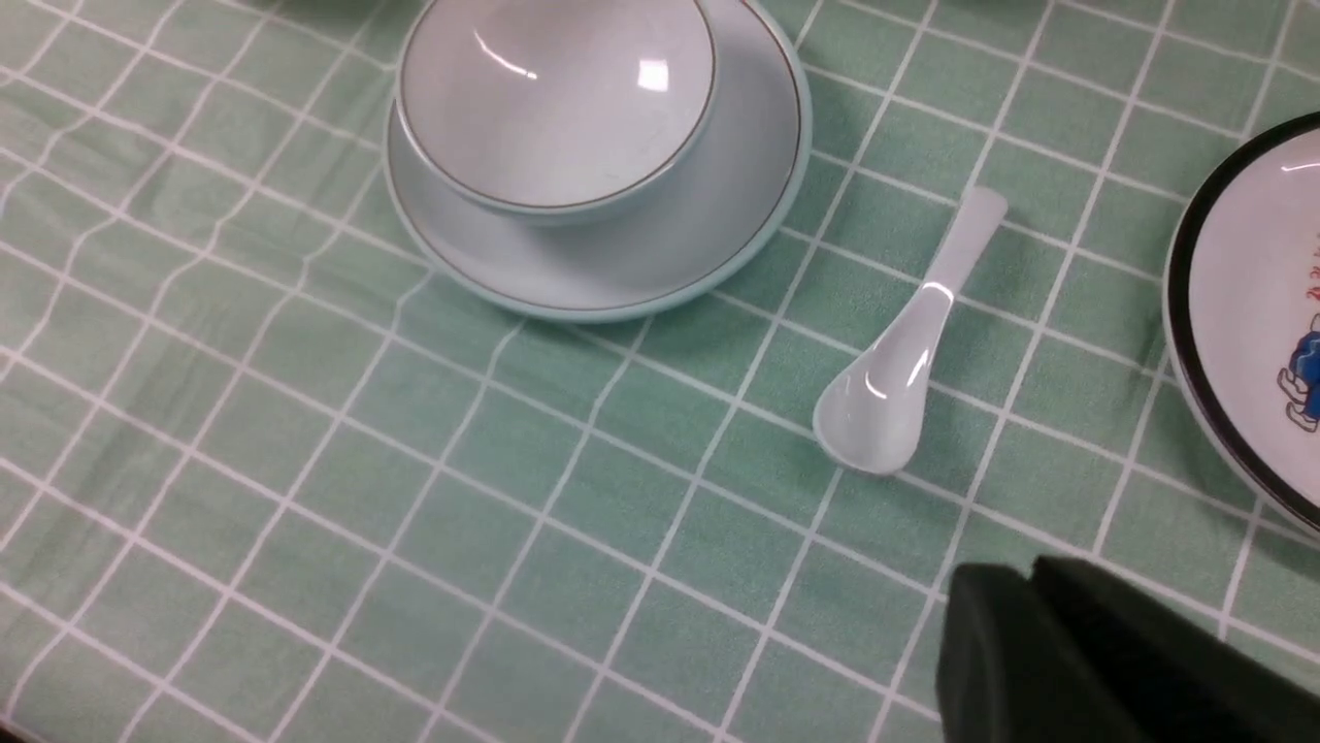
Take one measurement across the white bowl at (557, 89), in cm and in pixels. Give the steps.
Physical span ≈ 11.7 cm
Opposite edges: (400, 111), (708, 111)
Span in pixels = 708 - 400 = 308 px
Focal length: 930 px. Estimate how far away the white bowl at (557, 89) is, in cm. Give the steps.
Distance = focal length * physical span / span in pixels = 930 * 11.7 / 308 = 35.3 cm
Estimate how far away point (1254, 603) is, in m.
0.338
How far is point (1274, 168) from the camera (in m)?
0.373
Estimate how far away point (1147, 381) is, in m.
0.367
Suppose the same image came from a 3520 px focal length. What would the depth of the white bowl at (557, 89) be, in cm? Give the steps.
Distance = focal length * physical span / span in pixels = 3520 * 11.7 / 308 = 133.7 cm
